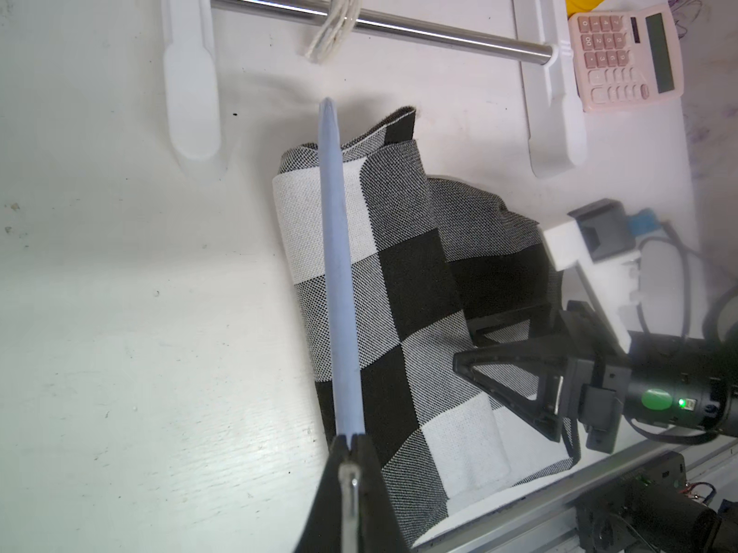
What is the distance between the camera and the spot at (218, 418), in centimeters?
23.1 centimeters.
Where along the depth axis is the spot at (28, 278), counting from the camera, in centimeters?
19.0 centimeters.
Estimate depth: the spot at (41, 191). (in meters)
0.194 meters.
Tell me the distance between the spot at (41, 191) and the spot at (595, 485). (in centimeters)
59.8 centimeters.
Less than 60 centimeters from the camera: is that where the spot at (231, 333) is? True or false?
True.
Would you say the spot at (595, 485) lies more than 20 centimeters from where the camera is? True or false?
True.
